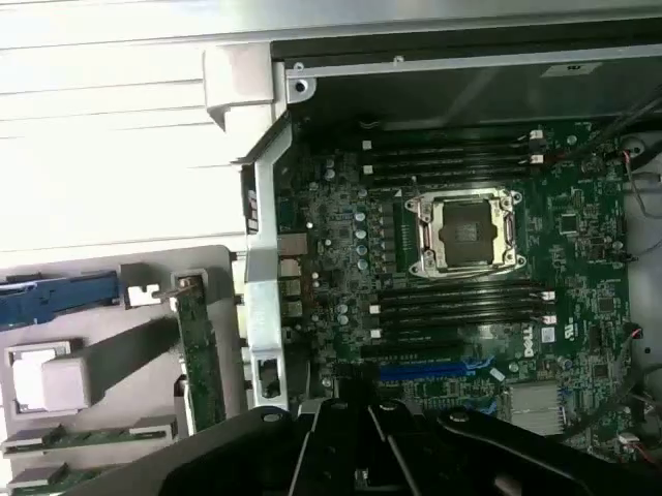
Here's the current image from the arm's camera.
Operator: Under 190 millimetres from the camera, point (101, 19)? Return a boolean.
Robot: false
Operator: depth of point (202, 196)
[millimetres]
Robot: Point (202, 196) sits about 371 millimetres away.
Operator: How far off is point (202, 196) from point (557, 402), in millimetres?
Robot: They're about 365 millimetres apart.
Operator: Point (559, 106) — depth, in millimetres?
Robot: It's roughly 322 millimetres from the lens.
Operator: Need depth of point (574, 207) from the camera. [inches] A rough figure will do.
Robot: I'd estimate 14 inches.
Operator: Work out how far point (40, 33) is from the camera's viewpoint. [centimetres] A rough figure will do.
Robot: I'd say 36 centimetres.
